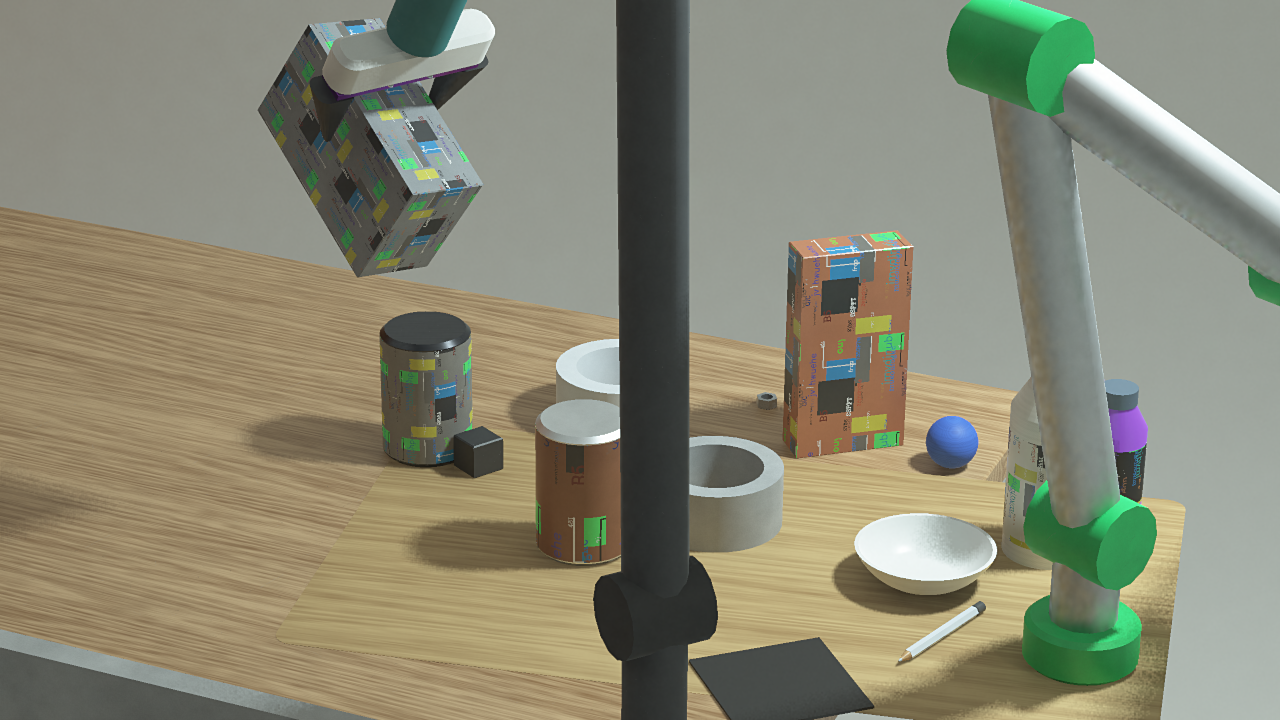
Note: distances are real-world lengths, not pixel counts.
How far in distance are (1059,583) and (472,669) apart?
424 millimetres

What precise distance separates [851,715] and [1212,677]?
0.421m

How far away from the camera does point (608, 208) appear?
4.682 metres

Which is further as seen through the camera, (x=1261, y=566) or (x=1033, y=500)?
(x=1261, y=566)

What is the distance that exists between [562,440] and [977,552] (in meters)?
0.329

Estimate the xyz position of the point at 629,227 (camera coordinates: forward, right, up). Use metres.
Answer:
(1.866, -0.006, 0.082)

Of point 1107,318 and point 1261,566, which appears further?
point 1107,318

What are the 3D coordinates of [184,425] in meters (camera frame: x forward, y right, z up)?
(2.538, -0.381, -0.055)

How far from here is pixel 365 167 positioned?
2233mm

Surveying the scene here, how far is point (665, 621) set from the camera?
1.960m

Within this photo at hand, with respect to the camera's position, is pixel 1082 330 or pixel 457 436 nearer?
pixel 1082 330

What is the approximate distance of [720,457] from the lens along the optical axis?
7.907 feet

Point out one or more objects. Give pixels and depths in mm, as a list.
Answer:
- tile (781,682): 2162 mm
- cube (478,452): 2445 mm

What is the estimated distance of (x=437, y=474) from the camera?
2.460m

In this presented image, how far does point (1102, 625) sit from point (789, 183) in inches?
104.89

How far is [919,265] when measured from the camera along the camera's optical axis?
14.722 feet

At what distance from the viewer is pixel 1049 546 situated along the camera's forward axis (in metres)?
2.148

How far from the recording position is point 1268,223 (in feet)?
6.437
